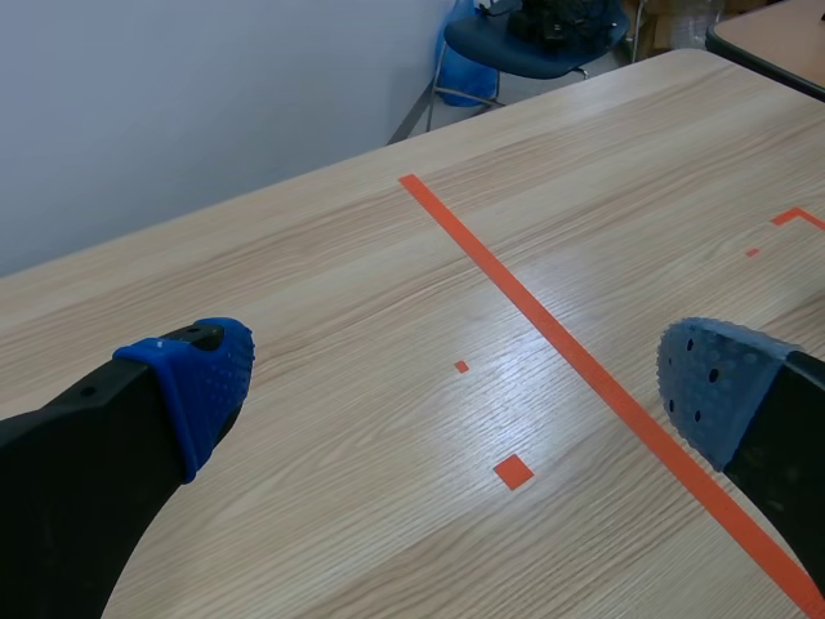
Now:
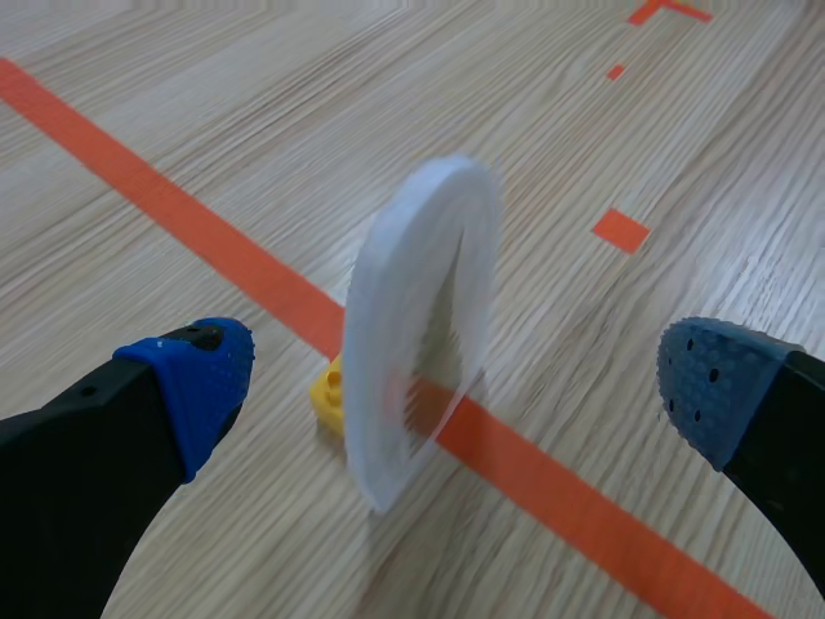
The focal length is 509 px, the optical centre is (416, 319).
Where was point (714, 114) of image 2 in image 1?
[808, 291]
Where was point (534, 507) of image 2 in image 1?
[647, 444]
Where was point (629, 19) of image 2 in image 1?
[772, 220]
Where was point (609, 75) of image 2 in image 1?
[747, 253]
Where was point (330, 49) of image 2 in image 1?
[582, 203]
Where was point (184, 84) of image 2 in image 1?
[503, 207]
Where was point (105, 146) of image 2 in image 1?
[464, 233]
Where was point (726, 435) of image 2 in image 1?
on the gripper
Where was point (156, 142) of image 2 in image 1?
[489, 236]
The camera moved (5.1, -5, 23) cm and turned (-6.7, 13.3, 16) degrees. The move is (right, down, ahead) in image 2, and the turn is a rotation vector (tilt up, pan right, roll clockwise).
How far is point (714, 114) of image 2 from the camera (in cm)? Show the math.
In image 1: (808, 291)
Lens distortion: small
Without the rotation = (808, 291) rotated by (6.7, -13.3, -16) degrees = (626, 158)
Parallax in x = 626 - 714 = -88 px
Pixels from centre = 626 - 416 = 210 px
Depth = (focal length * move right - pixels from centre * move ahead) / parallax = (509 * 5.1 - 210 * 23) / (-88) = (2595.9 - 4830) / (-88) = -2234.1 / (-88) = 25.4 cm
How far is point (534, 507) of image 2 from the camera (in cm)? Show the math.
In image 1: (647, 444)
Lens distortion: small
Without the rotation = (647, 444) rotated by (6.7, -13.3, -16) degrees = (530, 329)
Parallax in y = 329 - 507 = -178 px
Pixels from centre = 329 - 319 = 10 px
Depth = (focal length * move down - pixels from centre * move ahead) / parallax = (509 * (-5) - 10 * 23) / (-178) = (-2545 - 230) / (-178) = -2775 / (-178) = 15.6 cm
